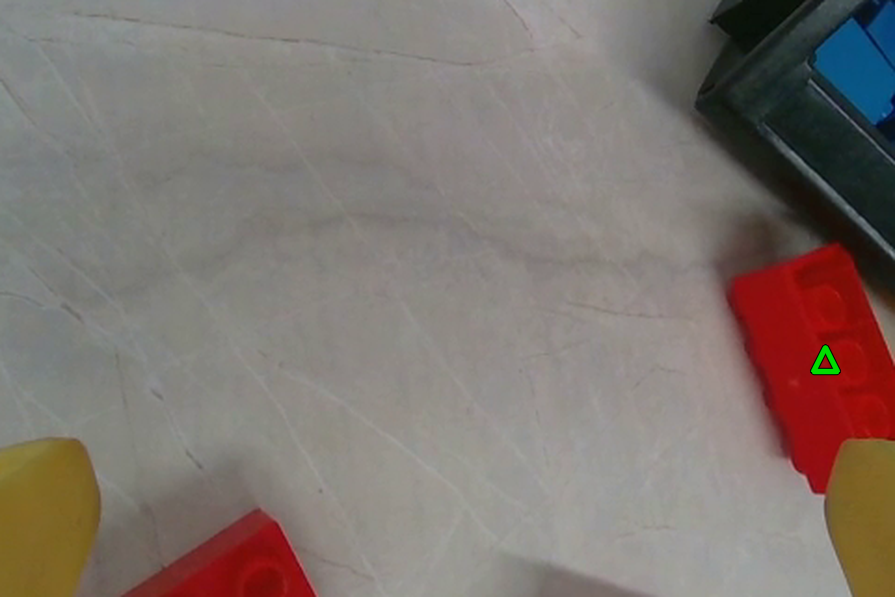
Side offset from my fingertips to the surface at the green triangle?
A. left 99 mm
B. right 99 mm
B.
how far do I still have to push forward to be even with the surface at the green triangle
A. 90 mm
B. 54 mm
A.
